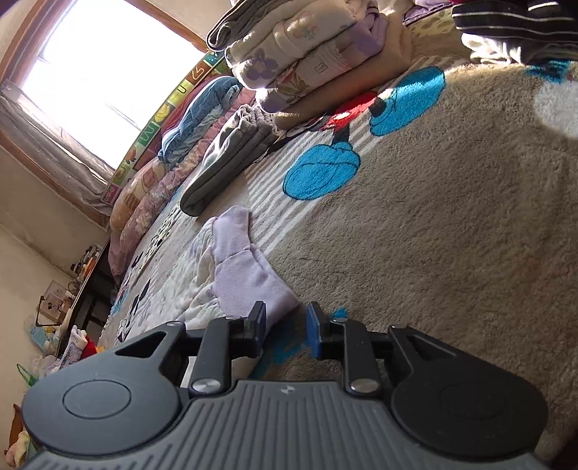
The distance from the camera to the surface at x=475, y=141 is 13 cm.
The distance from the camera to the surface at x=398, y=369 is 7 cm.
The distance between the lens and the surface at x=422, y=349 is 7 cm.
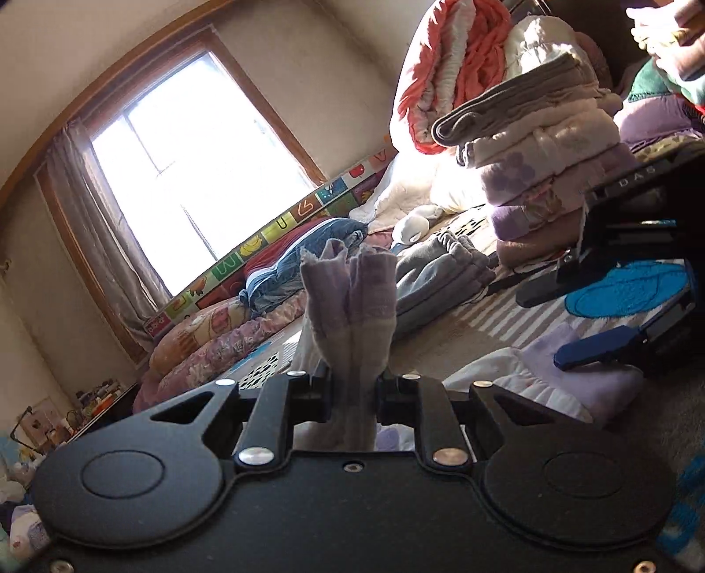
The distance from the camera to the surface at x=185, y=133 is 155 cm.
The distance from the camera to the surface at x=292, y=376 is 10 cm.
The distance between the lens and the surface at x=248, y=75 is 156 cm.
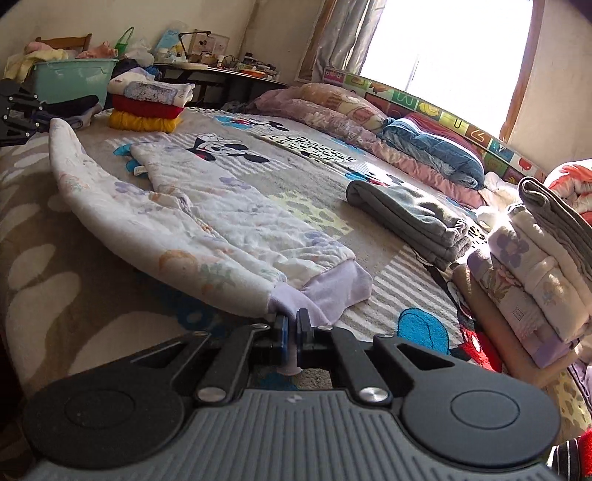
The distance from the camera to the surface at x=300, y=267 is 24 cm.
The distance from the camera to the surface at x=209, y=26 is 156 cm.
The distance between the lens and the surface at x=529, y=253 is 26 cm.
